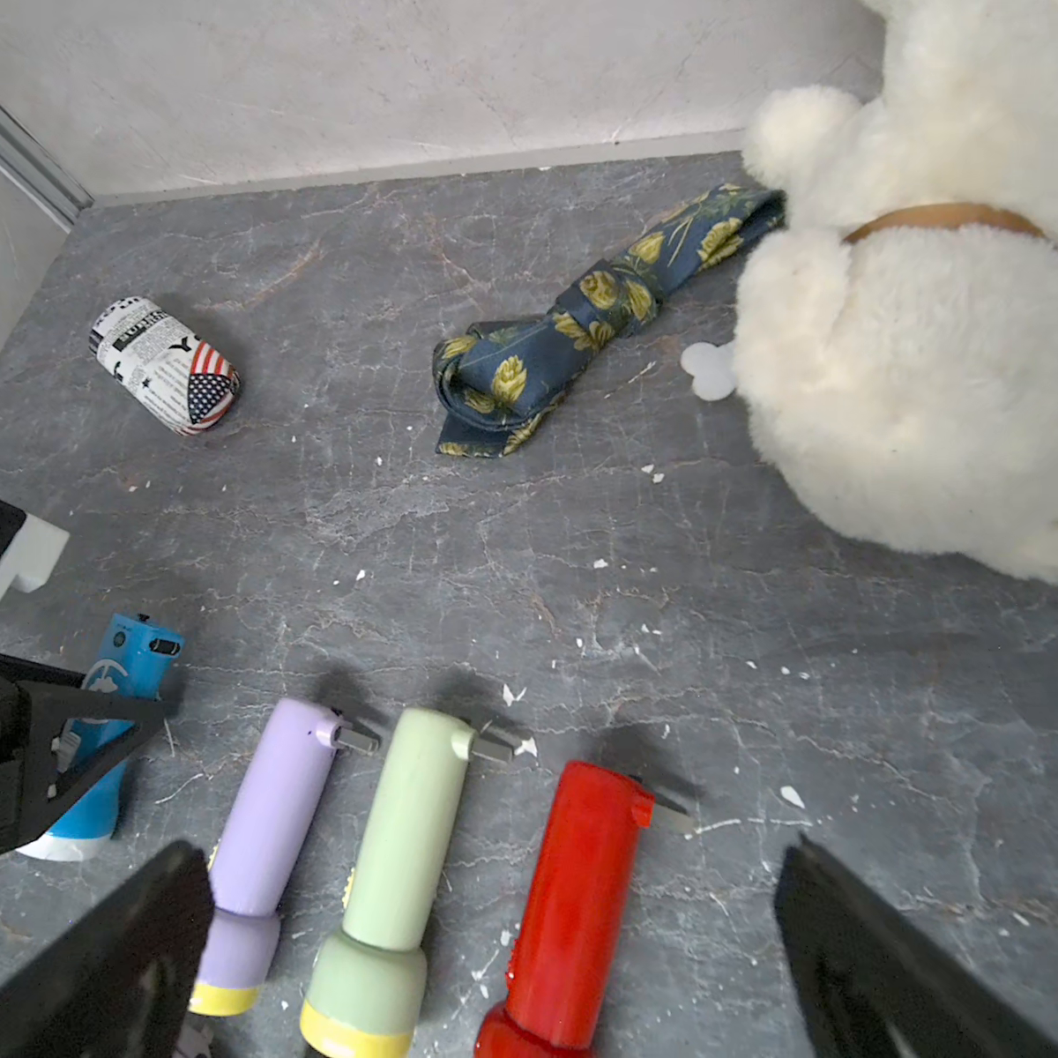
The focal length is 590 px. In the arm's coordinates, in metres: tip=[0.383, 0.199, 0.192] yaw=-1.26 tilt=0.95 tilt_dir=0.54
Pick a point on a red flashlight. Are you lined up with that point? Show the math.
Red flashlight: pixel (541, 1023)
Where the gripper would land if lowered vertically: (624, 851)
Gap right in the image ≈ -0.032 m
Gap up in the image ≈ -0.050 m
Image right, in the arm's axes = (cos(yaw), sin(yaw)) = (cos(-1.26), sin(-1.26)) = (0.306, -0.952)
Image up, in the arm's axes = (-sin(yaw), cos(yaw)) = (0.952, 0.306)
Move = gap right × image right + gap up × image up = -0.032 × (0.306, -0.952) + (-0.050) × (0.952, 0.306) = (-0.057, 0.015) m
Goal = tip + move = (0.383, 0.199) + (-0.057, 0.015) = (0.326, 0.214) m
Length of the move = √((-0.057)² + 0.015²) = 0.059 m
Lined up (within 0.02 m)? 0.059 ≥ 0.02, so no
